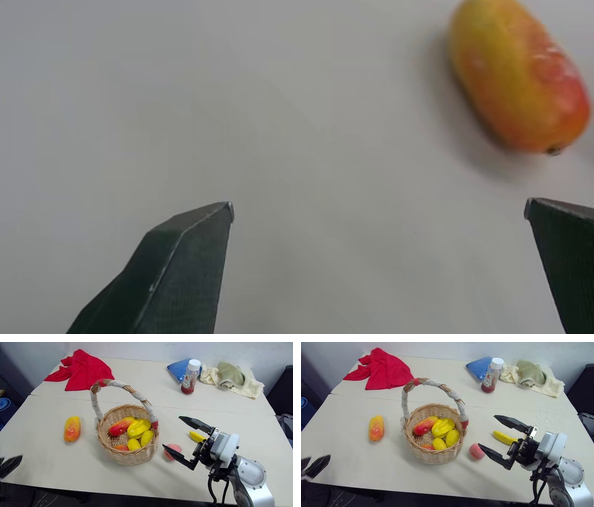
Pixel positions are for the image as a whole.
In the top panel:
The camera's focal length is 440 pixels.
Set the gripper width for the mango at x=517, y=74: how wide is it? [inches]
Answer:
Around 2.1 in across.
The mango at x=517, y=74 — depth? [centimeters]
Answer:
Roughly 21.4 cm from the viewpoint.
